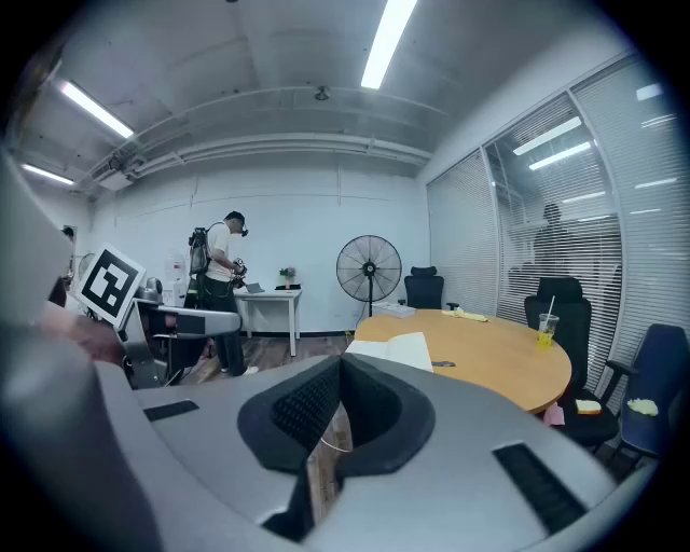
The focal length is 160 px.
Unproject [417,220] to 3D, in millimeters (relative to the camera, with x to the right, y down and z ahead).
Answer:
(1184, -841, 2423)

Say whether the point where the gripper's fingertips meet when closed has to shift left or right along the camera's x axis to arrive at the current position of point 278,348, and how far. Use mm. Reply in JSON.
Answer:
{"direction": "left", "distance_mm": 824}

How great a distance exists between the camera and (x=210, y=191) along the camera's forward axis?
6.601 ft

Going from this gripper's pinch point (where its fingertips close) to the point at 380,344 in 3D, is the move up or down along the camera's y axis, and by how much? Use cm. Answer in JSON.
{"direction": "down", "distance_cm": 22.2}

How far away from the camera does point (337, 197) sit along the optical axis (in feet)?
7.534

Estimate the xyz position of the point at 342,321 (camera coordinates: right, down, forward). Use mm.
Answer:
(-28, 727, 2343)

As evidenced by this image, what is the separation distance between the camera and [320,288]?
7.508 ft

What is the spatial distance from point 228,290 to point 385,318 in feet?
4.446

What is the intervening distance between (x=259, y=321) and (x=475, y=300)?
2.792 metres

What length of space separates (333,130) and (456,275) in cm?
270.6

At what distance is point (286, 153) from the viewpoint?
216.5 cm

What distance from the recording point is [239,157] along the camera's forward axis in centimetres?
206.0

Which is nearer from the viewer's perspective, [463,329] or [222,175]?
[463,329]

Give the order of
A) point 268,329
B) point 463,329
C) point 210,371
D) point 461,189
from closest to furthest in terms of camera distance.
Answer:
point 463,329, point 210,371, point 461,189, point 268,329

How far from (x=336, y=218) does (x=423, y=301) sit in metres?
1.633

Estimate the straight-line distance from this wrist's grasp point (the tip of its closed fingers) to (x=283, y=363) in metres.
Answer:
1.829

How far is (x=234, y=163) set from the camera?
2.051m

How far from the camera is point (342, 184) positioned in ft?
7.556

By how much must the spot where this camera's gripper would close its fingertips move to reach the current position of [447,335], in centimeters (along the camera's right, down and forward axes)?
(47.8, 23.4, 53.3)

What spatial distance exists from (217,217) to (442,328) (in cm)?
298.1

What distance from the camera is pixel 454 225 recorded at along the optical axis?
1730 mm

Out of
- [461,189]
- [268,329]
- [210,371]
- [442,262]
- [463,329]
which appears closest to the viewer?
[463,329]

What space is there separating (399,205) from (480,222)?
1.295 meters

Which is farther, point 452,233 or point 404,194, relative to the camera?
point 404,194

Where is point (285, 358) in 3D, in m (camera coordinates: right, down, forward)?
(-0.670, 0.977, 1.667)

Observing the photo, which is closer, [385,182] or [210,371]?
[210,371]

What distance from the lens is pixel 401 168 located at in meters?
2.433
